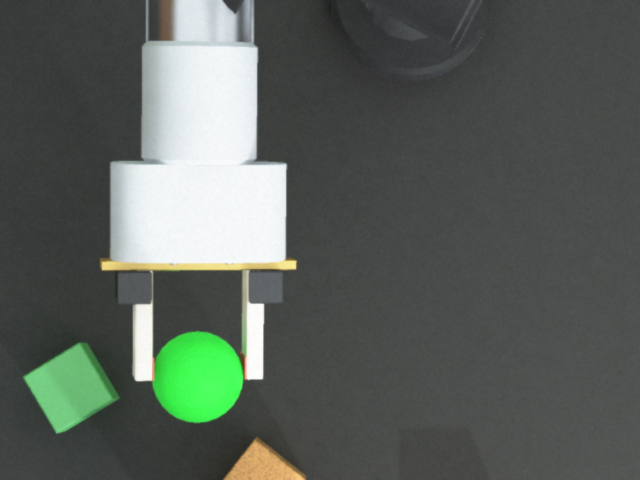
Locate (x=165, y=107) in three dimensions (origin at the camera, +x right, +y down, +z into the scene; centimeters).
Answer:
(-9.3, -8.0, 117.4)

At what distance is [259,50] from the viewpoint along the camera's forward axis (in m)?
1.360

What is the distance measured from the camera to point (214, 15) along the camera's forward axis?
1169 mm

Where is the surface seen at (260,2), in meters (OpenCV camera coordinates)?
(-0.042, -0.166, 1.362)

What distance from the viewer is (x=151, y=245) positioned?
1.181m

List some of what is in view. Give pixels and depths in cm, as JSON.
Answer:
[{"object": "block", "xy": [71, 387], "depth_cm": 130.0}]

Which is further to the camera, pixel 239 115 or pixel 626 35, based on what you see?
pixel 626 35

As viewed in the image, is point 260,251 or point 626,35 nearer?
point 260,251

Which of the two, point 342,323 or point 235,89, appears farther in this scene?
point 342,323

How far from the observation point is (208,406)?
119.7 cm

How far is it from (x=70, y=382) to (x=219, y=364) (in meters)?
0.149

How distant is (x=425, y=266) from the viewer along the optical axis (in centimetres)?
134.9

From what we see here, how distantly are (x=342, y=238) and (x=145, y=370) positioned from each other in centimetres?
21.1

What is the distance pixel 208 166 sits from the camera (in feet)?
3.881

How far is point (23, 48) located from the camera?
136.0 cm

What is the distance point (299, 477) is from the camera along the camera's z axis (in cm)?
129.2

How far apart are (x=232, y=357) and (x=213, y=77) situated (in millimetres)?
175

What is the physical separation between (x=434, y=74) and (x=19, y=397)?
1.192 feet
